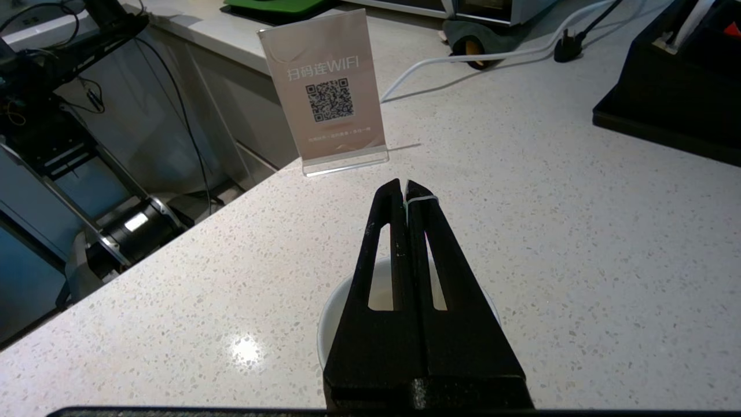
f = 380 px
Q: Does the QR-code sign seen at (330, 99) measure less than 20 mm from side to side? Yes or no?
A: no
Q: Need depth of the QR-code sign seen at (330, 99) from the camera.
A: That's 372 mm.
